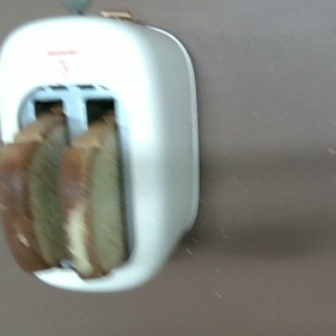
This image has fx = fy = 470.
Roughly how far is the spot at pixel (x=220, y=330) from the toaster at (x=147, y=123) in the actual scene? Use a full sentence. The toaster at (x=147, y=123) lies at a distance from the spot at pixel (x=220, y=330) of about 31.4 centimeters.
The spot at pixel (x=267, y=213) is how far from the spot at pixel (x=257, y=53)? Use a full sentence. The spot at pixel (x=267, y=213) lies at a distance from the spot at pixel (x=257, y=53) of about 17.6 centimeters.
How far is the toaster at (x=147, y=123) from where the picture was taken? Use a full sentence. The camera is separated from the toaster at (x=147, y=123) by 35.9 centimeters.
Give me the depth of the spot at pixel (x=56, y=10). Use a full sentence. The z-distance from the camera to the spot at pixel (x=56, y=10) is 52.1 centimeters.
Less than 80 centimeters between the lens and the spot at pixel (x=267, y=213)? Yep
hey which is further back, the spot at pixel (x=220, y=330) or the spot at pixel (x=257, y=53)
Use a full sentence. Between the spot at pixel (x=220, y=330) and the spot at pixel (x=257, y=53), the greater distance from the camera belongs to the spot at pixel (x=220, y=330).
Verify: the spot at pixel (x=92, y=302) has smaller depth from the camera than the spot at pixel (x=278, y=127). Nope
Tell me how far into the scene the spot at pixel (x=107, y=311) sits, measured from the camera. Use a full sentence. Along the camera's viewing axis, the spot at pixel (x=107, y=311) is 58.4 centimeters out.
